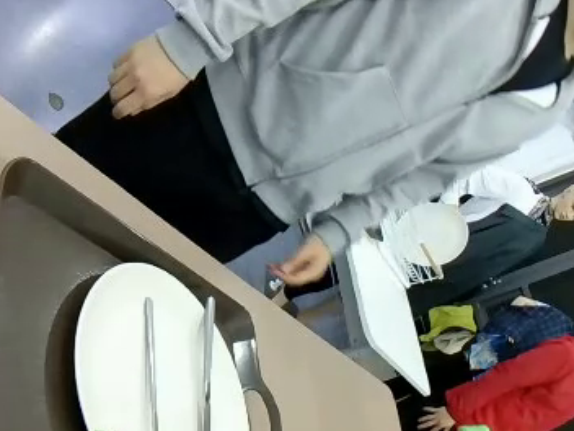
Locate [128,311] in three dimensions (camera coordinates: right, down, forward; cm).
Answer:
(-14.4, 8.5, 52.0)

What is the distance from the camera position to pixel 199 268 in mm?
694

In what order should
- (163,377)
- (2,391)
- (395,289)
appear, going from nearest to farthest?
1. (2,391)
2. (163,377)
3. (395,289)

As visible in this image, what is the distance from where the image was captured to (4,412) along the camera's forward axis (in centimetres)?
35.9

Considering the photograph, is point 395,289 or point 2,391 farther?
point 395,289

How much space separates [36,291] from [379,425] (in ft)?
2.789

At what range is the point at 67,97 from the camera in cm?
185.7

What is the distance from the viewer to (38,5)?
187.5 cm

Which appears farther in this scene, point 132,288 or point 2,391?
point 132,288

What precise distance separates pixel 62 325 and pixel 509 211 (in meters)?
2.219

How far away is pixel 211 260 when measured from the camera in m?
0.729

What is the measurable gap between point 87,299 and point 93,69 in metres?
1.803

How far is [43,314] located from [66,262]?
2.48 inches

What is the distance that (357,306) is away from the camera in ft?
4.759

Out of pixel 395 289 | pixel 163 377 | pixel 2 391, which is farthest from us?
pixel 395 289

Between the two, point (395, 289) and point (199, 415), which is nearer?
point (199, 415)

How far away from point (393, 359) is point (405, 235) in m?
0.689

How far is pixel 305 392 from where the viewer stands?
33.27 inches

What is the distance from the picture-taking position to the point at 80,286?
0.489m

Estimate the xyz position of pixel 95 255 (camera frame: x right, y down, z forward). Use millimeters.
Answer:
(-176, 34, 525)

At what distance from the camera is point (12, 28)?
1700 millimetres

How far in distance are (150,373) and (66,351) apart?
94 mm

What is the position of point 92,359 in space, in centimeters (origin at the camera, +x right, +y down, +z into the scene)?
(-15.6, 11.3, 44.6)
